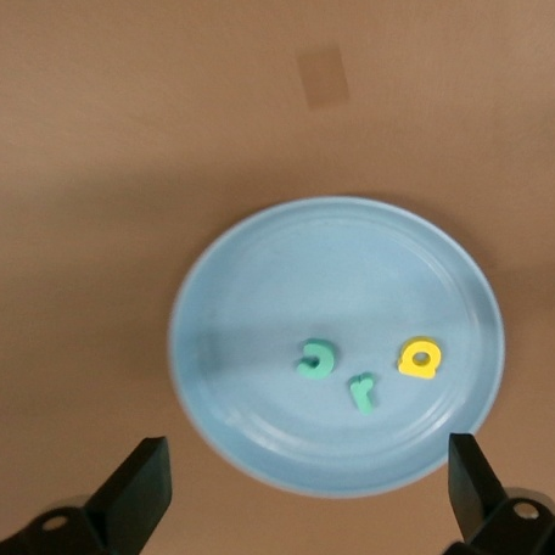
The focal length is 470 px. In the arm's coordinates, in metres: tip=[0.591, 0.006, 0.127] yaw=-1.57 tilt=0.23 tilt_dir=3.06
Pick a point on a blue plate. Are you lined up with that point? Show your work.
Blue plate: pixel (356, 274)
Going straight down, the gripper lands at: (329, 301)
Gap right in the image: about 0.016 m
Gap up in the image: about 0.018 m
Image right, in the arm's axes = (cos(yaw), sin(yaw)) = (cos(-1.57), sin(-1.57)) = (0.001, -1.000)
Image up, in the arm's axes = (-sin(yaw), cos(yaw)) = (1.000, 0.001)
Move = gap right * image right + gap up * image up = 0.016 * (0.001, -1.000) + 0.018 * (1.000, 0.001) = (0.018, -0.016) m
Goal = tip + move = (0.591, 0.006) + (0.018, -0.016) = (0.609, -0.010) m
Distance to move = sqrt(0.018^2 + (-0.016)^2) = 0.024 m
Lined up (within 0.02 m)? 0.024 >= 0.02, so no
